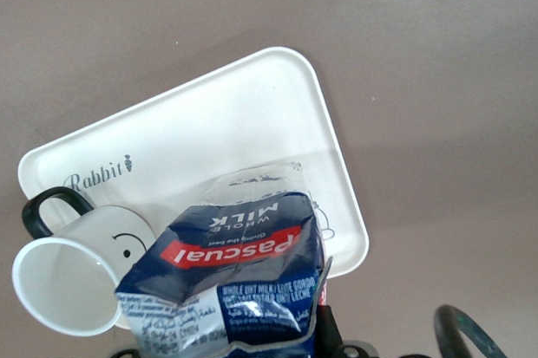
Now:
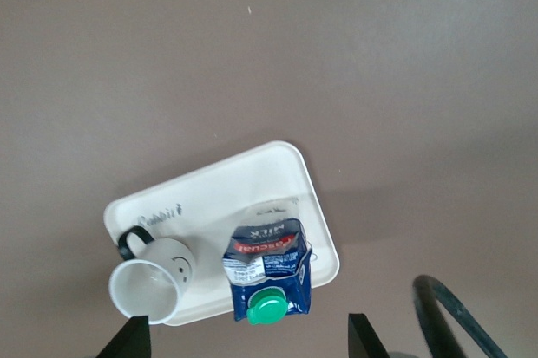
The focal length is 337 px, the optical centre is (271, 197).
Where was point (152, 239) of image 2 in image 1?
[90, 208]
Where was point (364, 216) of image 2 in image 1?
[409, 172]
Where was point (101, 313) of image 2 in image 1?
hidden
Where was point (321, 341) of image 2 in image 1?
hidden
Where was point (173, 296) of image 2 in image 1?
hidden
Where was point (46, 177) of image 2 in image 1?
out of view
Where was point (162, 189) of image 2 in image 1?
[101, 132]
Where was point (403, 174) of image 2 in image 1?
[475, 105]
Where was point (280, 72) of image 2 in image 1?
out of view
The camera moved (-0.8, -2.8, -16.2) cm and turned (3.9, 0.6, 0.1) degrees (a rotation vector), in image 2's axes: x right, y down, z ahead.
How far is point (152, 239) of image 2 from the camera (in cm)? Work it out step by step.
Match in image 1: (90, 208)
Lens distortion: small
With the camera's turn undone = (90, 208) rotated by (-3.9, -0.6, -0.1) degrees = (85, 232)
Parallax in x = 85 - 152 = -67 px
Pixels from centre = 85 - 271 = -186 px
Depth = (focal length * move right - pixels from centre * move ahead) / parallax = (337 * (-0.8) - (-186) * (-16.2)) / (-67) = (-269.6 - 3013.2) / (-67) = -3282.8 / (-67) = 49.0 cm
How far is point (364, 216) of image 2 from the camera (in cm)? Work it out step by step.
Match in image 1: (409, 172)
Lens distortion: small
With the camera's turn undone = (409, 172) rotated by (-3.9, -0.6, -0.1) degrees = (405, 195)
Parallax in x = 405 - 364 = 41 px
Pixels from centre = 405 - 271 = 134 px
Depth = (focal length * move right - pixels from centre * move ahead) / parallax = (337 * (-0.8) - 134 * (-16.2)) / 41 = (-269.6 - (-2170.8)) / 41 = 1901.2 / 41 = 46.4 cm
